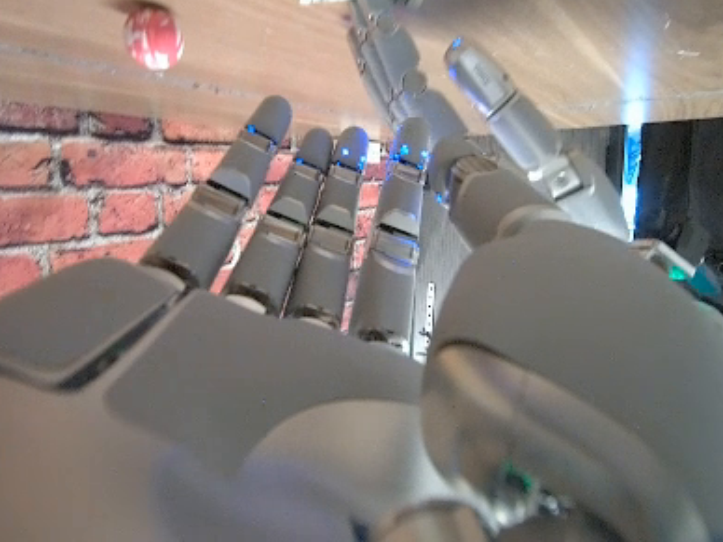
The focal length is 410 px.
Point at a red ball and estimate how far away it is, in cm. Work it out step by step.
Pixel: (151, 28)
Edges: (131, 49), (176, 27)
Apparent span = √((176 − 131)² + (49 − 27)²) = 50 px
Actual span ≈ 2.9 cm
Depth = focal length × actual span ÷ apparent span = 410 × 2.9 ÷ 50 = 23.8 cm
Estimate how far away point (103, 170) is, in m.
0.62
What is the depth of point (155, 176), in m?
0.68
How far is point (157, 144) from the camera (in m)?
0.68
